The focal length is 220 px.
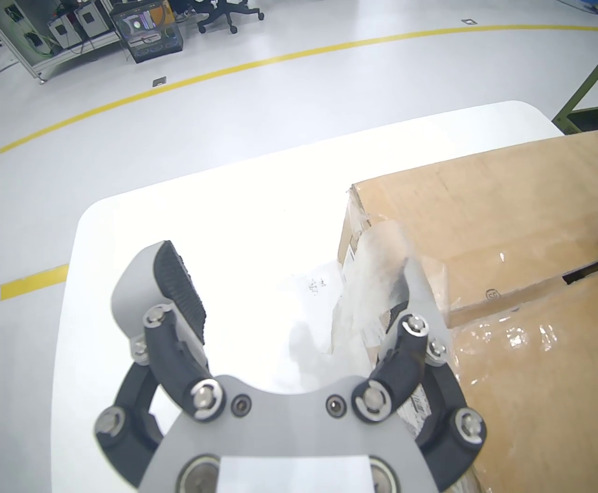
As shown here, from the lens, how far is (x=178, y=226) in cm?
38.5

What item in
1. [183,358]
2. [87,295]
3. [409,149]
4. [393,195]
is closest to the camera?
[183,358]

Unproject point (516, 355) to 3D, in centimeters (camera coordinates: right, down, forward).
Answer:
(13.1, 6.2, 11.9)

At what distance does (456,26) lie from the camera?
1.868 metres

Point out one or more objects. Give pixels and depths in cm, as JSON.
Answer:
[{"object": "brown cardboard box", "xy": [490, 220], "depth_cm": 16.0}]

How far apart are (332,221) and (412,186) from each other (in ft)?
0.610

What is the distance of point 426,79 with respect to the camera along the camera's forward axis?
1.501 meters

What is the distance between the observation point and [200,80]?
5.610 feet

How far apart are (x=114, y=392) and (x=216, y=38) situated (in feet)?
9.355

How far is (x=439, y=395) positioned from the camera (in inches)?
2.80

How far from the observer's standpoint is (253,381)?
276 millimetres

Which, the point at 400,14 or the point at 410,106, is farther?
the point at 400,14

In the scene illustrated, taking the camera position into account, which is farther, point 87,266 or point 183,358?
point 87,266

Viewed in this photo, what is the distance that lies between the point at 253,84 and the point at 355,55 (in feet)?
2.787

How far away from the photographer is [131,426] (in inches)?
2.48

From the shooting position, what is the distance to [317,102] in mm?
1469

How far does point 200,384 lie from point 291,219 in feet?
1.063

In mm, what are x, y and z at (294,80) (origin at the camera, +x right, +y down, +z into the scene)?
(22, -1251, 1605)
